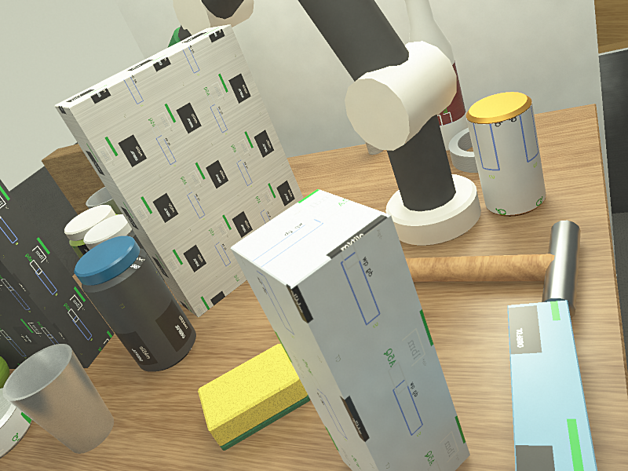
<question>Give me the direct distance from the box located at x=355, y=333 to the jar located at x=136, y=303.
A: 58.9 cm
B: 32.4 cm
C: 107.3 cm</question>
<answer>B</answer>
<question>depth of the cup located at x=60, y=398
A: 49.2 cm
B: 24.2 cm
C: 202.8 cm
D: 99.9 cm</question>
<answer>A</answer>
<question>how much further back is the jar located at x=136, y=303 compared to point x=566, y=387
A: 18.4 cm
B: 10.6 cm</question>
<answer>A</answer>
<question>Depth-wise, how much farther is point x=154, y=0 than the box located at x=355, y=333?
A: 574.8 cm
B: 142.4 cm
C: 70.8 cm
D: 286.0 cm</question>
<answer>C</answer>
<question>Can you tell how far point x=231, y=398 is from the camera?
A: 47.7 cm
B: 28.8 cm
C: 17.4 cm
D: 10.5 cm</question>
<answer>A</answer>
